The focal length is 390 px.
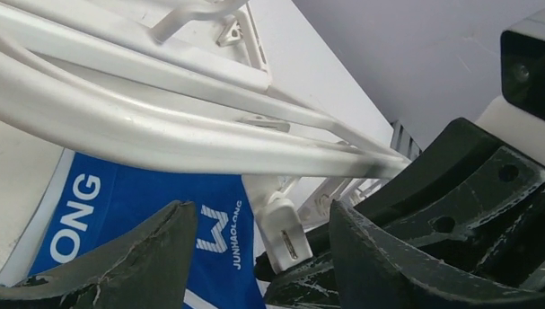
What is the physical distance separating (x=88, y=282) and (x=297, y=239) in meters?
0.106

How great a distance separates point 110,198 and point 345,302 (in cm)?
19.7

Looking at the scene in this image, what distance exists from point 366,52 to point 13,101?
63.5cm

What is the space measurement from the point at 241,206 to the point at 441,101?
18.51 inches

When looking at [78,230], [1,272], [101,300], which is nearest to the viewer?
[101,300]

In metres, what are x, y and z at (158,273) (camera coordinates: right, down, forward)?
(-0.029, 0.031, 0.099)

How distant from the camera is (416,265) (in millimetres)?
85

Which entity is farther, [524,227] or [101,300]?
[524,227]

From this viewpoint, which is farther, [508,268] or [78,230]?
[78,230]

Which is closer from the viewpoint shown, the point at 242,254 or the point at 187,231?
the point at 187,231

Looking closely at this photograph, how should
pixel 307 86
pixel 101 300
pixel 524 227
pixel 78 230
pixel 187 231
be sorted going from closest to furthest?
1. pixel 101 300
2. pixel 187 231
3. pixel 524 227
4. pixel 78 230
5. pixel 307 86

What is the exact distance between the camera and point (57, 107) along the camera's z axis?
0.273 feet

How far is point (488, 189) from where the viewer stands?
16.3cm

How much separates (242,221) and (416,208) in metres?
0.190

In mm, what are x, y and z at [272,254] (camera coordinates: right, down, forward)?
(0, 42, 165)

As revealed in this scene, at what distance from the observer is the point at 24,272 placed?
0.212 metres

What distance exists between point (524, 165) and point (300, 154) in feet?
0.309

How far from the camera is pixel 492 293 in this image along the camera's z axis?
0.200 ft

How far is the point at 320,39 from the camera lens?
0.616m

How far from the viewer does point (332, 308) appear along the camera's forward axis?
7.00 inches

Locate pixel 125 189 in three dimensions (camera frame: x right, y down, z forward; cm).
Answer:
(-10.5, 2.5, 27.5)

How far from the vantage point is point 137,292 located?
8.3 centimetres

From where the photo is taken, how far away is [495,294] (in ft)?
0.200
